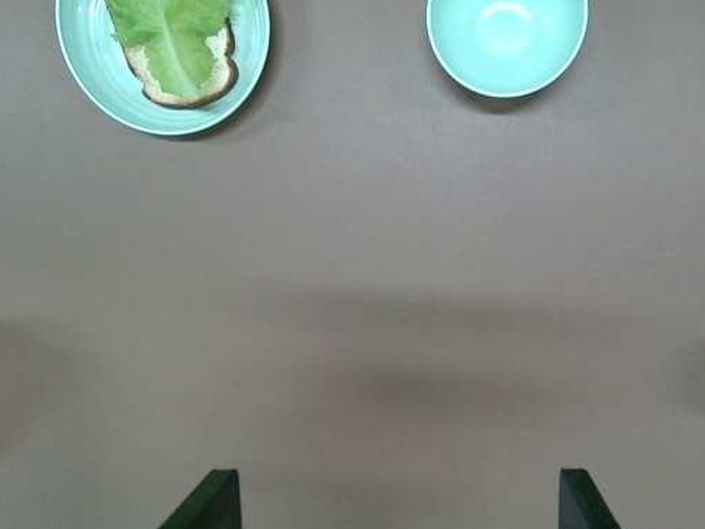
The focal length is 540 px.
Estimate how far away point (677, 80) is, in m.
0.504
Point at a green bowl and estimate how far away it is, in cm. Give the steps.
Location: (507, 0)
Opposite edges: (427, 16), (586, 16)
Apparent size = 586 - 427 = 159 px
Physical size ~ 13.5 cm
Depth = focal length * physical size / apparent size = 540 * 13.5 / 159 = 45.8 cm
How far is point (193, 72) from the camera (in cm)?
48.3
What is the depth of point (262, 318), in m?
0.557
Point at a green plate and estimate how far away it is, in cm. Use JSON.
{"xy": [93, 56], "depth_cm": 50.8}
